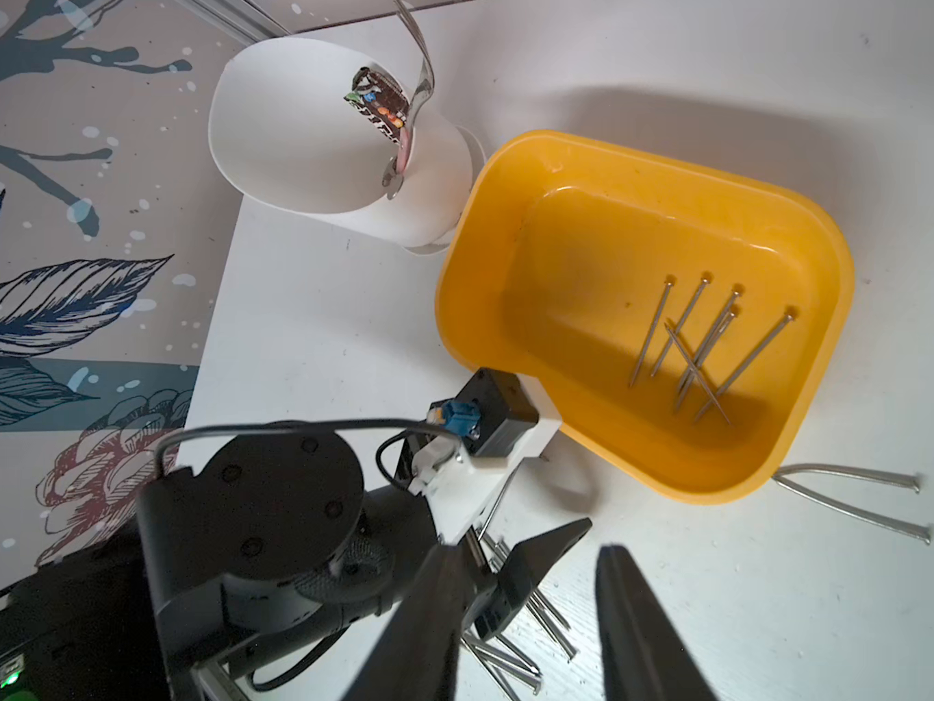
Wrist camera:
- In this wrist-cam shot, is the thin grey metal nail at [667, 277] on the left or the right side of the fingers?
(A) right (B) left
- A
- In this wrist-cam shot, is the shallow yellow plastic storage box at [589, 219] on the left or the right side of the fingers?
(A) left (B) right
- B
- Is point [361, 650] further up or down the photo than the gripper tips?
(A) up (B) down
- B
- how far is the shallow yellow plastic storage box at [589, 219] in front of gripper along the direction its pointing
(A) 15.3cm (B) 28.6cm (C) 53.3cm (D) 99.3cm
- B
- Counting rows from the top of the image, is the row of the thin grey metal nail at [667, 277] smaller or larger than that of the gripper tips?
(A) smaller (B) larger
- A
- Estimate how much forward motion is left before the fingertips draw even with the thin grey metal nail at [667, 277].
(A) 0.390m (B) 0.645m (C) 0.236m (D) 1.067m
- C
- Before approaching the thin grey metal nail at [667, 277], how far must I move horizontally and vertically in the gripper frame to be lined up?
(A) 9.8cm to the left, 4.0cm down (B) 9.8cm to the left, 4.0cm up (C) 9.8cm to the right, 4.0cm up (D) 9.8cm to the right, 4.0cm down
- D
